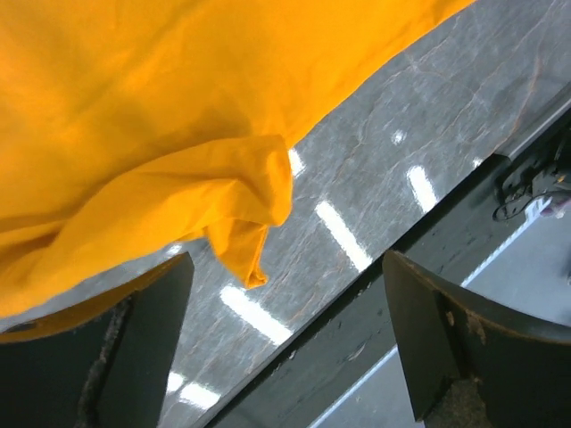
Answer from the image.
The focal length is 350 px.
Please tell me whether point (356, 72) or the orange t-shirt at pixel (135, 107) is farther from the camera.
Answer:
point (356, 72)
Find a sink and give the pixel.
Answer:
I don't see the sink anywhere in the frame.
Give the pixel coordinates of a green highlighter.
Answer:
This image doesn't seem to have a green highlighter in it.
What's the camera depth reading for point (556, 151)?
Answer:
about 377 mm
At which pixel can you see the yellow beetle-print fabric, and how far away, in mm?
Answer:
I don't see a yellow beetle-print fabric.
